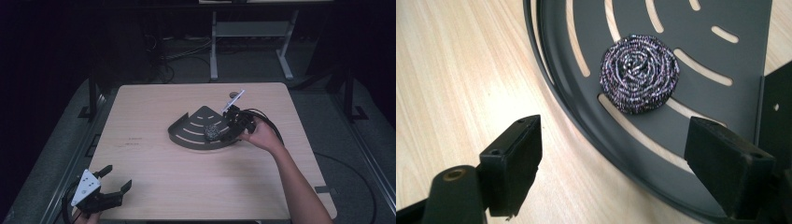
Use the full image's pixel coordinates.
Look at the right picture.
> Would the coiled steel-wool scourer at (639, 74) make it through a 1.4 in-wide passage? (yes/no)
No
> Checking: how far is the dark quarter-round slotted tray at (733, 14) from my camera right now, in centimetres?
18.1 cm
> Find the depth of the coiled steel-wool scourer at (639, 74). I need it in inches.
5.5 in
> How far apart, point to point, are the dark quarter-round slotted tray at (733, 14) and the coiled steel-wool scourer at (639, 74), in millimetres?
120 mm
